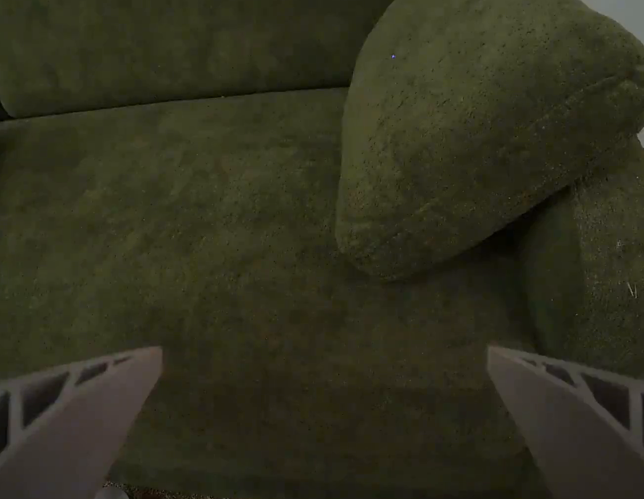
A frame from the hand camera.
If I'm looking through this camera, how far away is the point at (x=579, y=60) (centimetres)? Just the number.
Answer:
30.3
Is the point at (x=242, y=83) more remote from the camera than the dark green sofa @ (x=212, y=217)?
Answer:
yes
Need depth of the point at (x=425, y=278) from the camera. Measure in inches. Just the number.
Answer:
18.9
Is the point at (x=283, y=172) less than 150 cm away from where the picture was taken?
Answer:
yes
